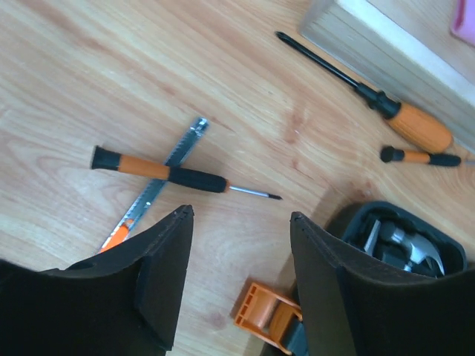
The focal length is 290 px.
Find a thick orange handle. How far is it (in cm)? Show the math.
Location: (413, 124)
Endpoints: (411, 141), (431, 116)
Span in pixels = √((431 - 411)² + (141 - 116)²) = 32 px
Actual span ≈ 2.7 cm
Depth = focal length × actual span / span in pixels = 290 × 2.7 / 32 = 24.5 cm
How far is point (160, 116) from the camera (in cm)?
20.7
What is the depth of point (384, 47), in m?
0.20
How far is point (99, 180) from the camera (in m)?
0.20
